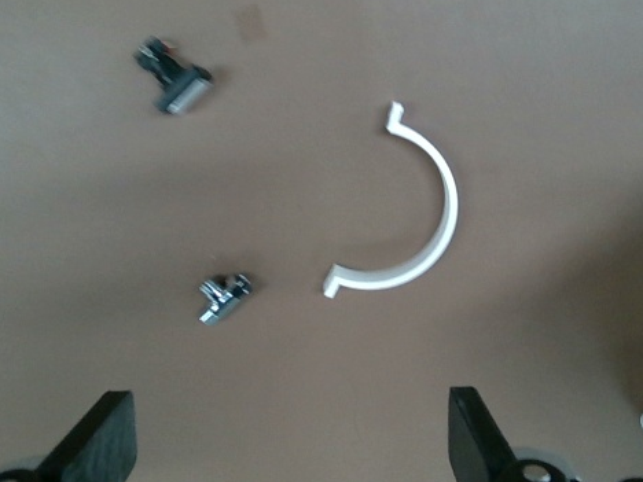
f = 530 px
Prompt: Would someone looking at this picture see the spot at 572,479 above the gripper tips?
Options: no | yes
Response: no

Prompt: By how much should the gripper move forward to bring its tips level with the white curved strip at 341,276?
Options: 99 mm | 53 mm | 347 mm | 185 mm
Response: 347 mm

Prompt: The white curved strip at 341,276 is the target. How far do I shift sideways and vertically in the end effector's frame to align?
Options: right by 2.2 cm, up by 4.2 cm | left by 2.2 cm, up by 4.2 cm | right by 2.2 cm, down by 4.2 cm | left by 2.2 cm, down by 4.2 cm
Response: right by 2.2 cm, down by 4.2 cm

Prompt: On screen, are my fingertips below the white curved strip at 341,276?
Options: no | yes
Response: yes

